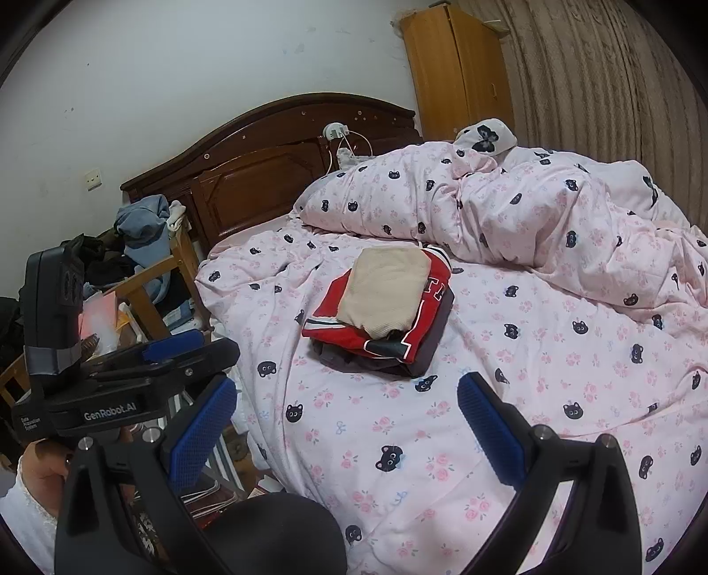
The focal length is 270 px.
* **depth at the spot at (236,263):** 0.667 m.
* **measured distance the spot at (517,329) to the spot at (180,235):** 1.021 m.
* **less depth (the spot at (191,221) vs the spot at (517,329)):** The spot at (517,329).
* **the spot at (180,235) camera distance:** 0.830 m.
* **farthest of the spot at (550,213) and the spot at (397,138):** The spot at (397,138).
